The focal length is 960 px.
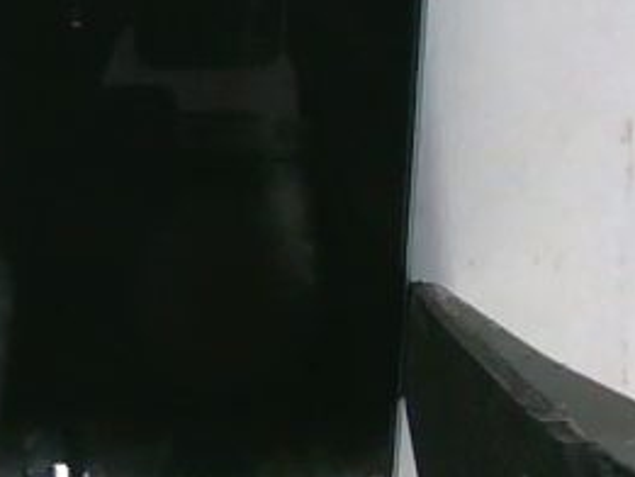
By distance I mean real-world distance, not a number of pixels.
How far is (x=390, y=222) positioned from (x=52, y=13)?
0.057 metres

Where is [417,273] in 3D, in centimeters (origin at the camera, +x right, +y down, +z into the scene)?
(1.5, 0.5, 14.9)

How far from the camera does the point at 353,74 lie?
13.5 centimetres

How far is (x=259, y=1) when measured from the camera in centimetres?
13.0

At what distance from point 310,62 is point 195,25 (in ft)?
0.055

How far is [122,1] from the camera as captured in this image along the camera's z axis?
5.03 inches

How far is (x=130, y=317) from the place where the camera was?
140 millimetres

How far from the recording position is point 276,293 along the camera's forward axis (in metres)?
0.143

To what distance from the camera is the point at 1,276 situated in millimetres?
136

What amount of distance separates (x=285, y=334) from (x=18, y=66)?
56 mm

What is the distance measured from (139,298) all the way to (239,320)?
15 millimetres

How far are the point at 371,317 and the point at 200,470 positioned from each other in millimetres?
36

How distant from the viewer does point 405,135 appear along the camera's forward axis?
13.9 cm

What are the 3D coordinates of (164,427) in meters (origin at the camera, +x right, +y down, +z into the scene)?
(-0.024, 0.029, 0.146)

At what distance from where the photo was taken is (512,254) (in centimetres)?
15.0

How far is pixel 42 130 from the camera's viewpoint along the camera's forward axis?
131 millimetres

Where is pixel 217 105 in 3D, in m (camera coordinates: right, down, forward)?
(-0.014, -0.019, 0.134)

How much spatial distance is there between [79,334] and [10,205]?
0.072 feet
